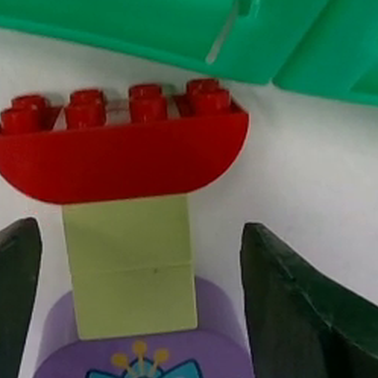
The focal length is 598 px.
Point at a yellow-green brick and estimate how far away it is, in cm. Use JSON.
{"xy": [129, 272], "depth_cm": 15.2}
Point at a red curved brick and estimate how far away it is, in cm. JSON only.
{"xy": [117, 140], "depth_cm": 14.1}
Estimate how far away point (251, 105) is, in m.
0.17
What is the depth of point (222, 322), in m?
0.17
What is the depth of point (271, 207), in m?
0.18
